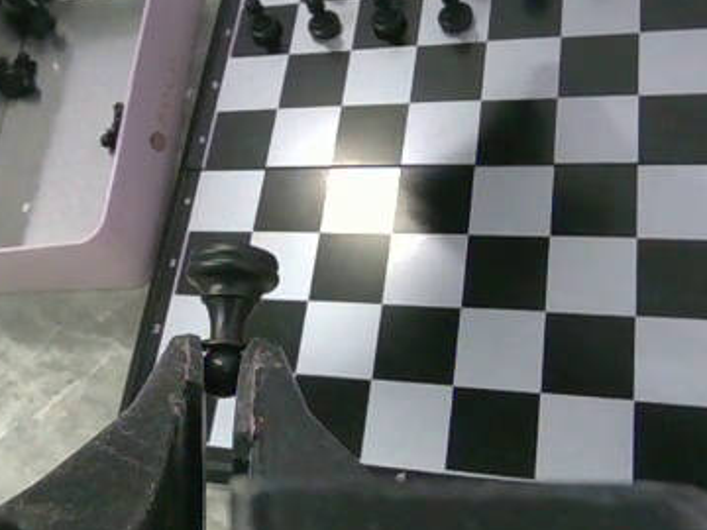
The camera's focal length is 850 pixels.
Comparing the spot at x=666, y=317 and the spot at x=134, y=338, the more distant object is the spot at x=134, y=338.
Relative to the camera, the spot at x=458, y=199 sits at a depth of 36 cm.
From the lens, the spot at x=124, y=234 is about 37 cm away.
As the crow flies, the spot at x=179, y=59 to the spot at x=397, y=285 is 18 cm.
